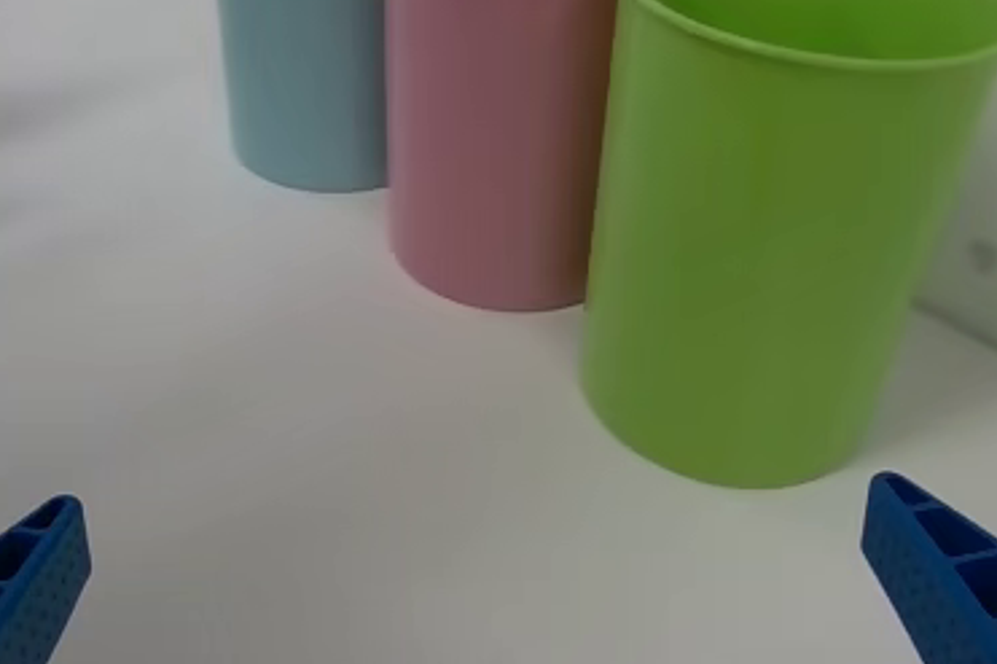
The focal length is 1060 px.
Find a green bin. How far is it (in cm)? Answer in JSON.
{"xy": [777, 159], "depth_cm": 39.7}
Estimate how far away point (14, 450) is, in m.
0.49
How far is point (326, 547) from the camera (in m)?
0.45
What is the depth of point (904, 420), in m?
0.54
